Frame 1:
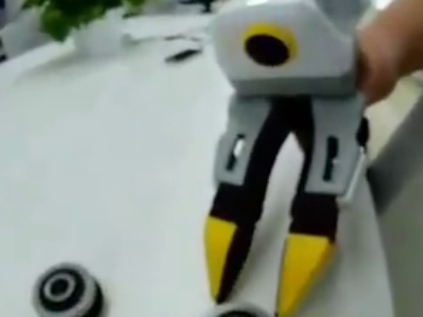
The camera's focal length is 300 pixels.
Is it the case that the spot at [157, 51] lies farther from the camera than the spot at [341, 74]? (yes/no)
Yes.
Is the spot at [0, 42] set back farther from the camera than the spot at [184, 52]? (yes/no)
Yes.
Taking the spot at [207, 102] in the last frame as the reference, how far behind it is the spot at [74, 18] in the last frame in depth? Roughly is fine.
Approximately 9 inches.
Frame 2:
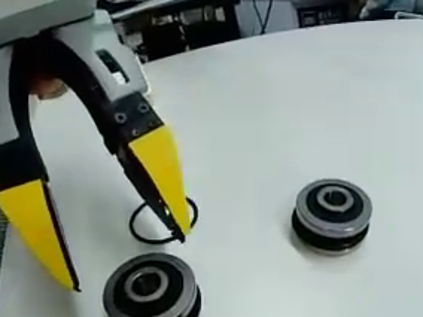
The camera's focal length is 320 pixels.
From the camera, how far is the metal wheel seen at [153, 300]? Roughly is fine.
Approximately 5 inches.
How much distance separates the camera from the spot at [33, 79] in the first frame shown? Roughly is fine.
Approximately 24 inches.
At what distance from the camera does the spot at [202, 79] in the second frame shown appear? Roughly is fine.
Approximately 17 inches.
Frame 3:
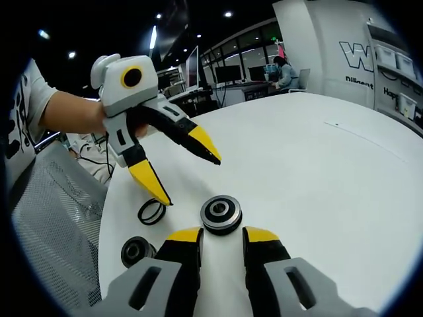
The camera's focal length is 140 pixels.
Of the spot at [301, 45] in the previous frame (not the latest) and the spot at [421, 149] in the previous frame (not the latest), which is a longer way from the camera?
The spot at [301, 45] in the previous frame (not the latest).
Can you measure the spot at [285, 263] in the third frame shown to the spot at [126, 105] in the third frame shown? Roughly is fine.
Approximately 8 inches.
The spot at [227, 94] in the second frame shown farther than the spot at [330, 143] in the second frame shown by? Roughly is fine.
Approximately 5 inches.
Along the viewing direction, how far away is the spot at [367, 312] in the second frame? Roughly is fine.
Approximately 5 inches.
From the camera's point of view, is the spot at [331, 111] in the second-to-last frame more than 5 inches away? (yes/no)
Yes.
